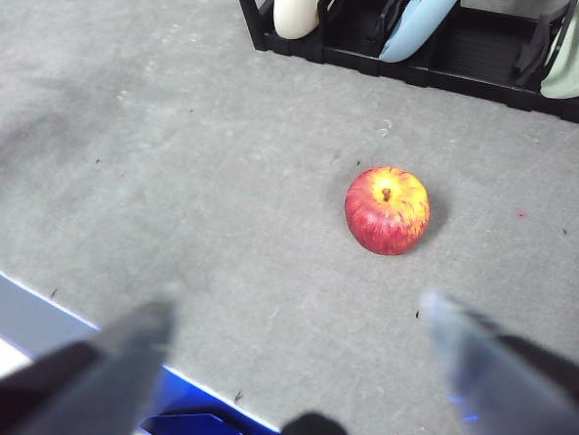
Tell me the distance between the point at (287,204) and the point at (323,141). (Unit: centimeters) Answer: Approx. 8.5 centimeters.
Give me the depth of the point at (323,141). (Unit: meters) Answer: Approx. 0.475 meters.
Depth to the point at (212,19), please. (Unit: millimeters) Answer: Approx. 607 millimeters.
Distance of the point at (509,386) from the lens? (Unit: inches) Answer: Approx. 3.6 inches.
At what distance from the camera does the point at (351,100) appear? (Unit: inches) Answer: Approx. 19.4 inches.
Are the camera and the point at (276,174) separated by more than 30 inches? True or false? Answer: False.
